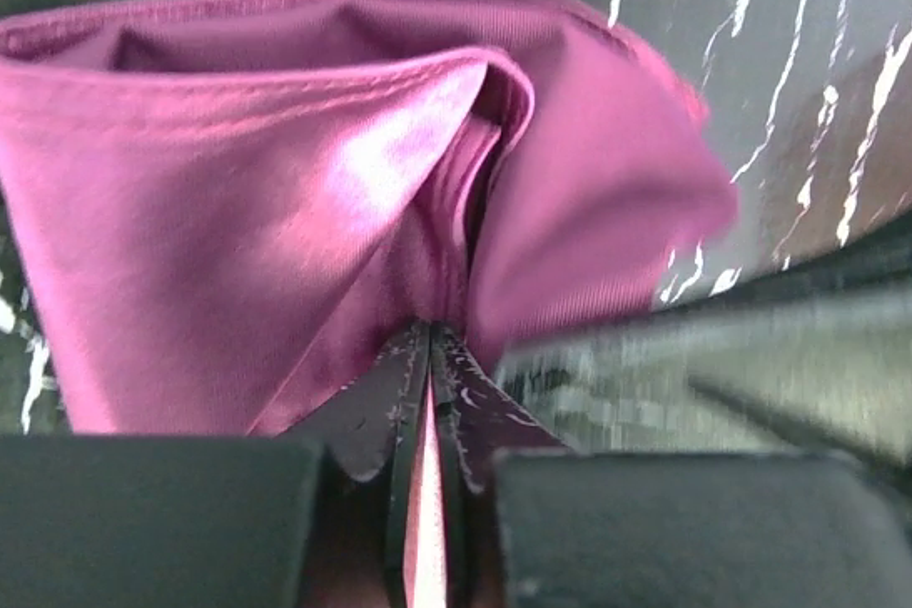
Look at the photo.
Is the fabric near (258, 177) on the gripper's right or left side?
left
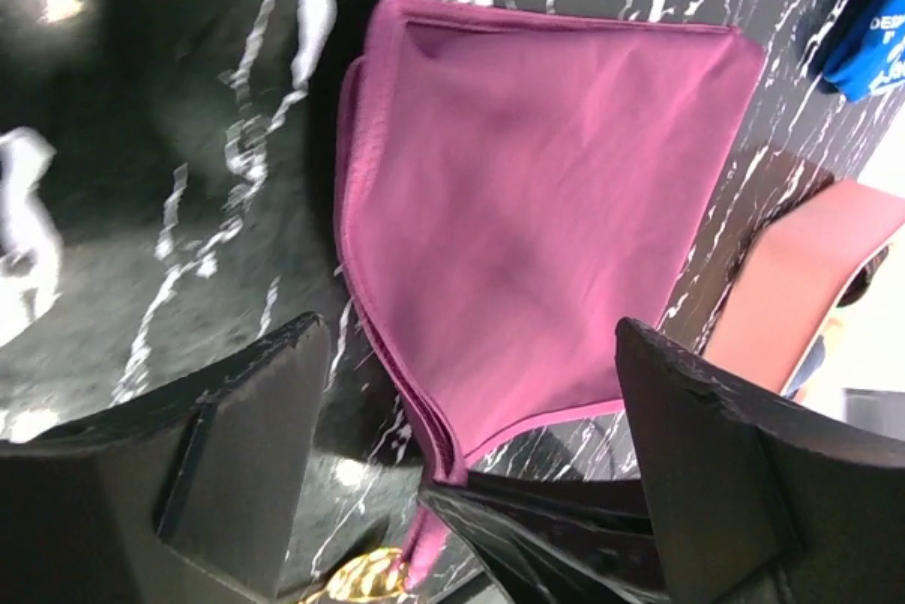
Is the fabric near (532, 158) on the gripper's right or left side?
right
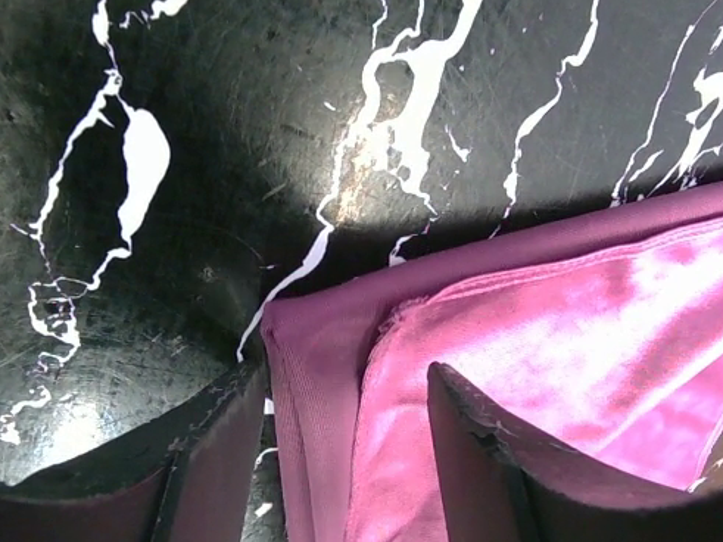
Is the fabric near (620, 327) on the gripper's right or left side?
right
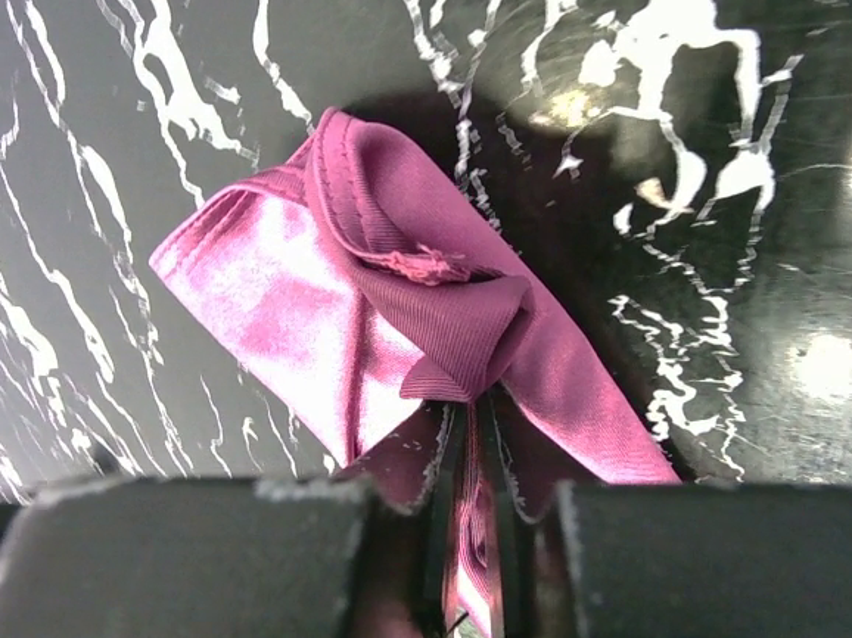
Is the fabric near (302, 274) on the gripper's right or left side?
left
